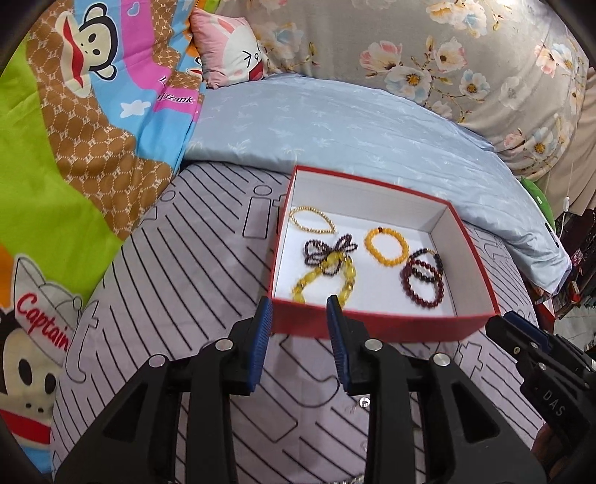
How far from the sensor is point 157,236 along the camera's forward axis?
0.790 feet

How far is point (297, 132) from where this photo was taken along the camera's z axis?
16.12 inches

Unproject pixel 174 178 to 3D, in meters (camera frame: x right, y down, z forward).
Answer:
(-0.207, -0.106, 0.335)

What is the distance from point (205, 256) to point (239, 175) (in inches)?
6.44

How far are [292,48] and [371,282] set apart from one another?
41.19 inches

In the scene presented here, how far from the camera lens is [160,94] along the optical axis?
1.208 feet

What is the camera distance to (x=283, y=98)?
580 millimetres

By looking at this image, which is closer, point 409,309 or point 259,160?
point 409,309

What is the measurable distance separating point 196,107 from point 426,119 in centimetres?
88.7

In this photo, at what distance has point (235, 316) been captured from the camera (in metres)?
0.199

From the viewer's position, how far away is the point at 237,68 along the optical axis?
2.110 feet

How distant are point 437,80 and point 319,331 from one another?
1165mm

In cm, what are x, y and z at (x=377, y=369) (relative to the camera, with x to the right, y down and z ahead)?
(2.6, 4.2, 6.4)

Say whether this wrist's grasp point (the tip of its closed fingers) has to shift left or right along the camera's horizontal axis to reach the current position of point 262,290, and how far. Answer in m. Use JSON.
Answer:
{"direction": "left", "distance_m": 0.035}

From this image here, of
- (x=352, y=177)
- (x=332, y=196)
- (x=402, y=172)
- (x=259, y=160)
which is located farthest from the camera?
(x=402, y=172)

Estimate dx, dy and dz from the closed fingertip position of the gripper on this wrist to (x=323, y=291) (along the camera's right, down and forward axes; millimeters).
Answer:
(26, 16, 99)

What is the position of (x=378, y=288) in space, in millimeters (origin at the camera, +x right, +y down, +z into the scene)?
(89, 52, 240)

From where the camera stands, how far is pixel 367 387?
0.063 m

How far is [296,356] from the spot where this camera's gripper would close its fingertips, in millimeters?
82

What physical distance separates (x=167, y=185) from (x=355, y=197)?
0.292 m

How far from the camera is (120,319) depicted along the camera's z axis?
6.56 inches

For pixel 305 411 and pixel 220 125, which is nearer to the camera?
pixel 305 411

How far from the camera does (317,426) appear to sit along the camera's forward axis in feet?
0.464

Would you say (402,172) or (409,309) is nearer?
(409,309)

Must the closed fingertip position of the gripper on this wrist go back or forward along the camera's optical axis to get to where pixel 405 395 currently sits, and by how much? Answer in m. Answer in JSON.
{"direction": "back", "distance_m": 0.081}

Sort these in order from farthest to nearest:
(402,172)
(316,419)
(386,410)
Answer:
(402,172)
(316,419)
(386,410)

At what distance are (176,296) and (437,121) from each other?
112.2 cm
